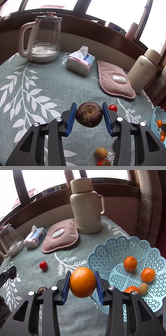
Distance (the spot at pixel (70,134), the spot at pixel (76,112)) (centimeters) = 7.3
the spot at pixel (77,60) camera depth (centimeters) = 27.9
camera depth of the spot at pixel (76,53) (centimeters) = 31.7
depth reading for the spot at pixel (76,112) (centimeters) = 10.7
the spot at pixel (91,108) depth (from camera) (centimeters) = 10.5
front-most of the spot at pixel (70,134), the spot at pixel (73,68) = spot at pixel (70,134)
